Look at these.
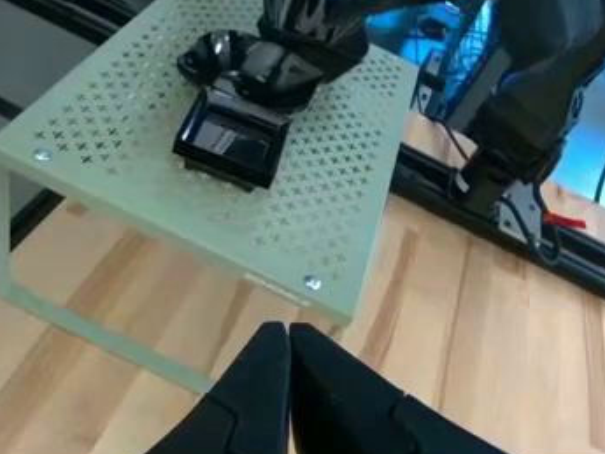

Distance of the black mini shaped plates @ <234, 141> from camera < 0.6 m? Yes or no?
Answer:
yes
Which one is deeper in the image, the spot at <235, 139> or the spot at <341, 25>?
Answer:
spot at <341, 25>
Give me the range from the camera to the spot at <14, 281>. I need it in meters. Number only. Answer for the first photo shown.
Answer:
0.420
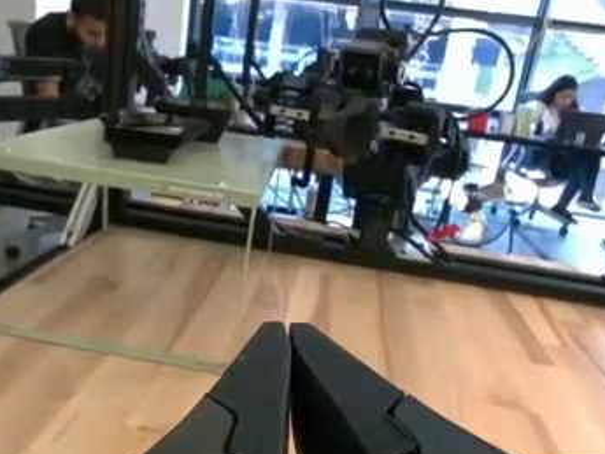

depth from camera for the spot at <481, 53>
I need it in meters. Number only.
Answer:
4.422
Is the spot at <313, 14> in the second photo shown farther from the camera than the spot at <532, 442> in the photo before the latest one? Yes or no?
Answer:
yes
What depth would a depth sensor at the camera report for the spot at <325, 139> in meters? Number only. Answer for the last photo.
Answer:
0.577
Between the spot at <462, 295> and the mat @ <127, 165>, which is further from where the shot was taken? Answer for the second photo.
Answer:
spot at <462, 295>
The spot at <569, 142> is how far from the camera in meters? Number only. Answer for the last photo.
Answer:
4.481
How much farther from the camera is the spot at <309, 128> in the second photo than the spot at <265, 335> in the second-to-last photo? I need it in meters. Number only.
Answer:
0.513
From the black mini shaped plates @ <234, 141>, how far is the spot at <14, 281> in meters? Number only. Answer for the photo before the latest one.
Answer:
0.215
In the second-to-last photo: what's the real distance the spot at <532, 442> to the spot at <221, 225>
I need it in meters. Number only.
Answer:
0.349
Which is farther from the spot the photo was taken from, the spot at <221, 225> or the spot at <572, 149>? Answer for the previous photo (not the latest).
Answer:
spot at <572, 149>
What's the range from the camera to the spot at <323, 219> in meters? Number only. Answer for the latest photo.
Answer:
0.849
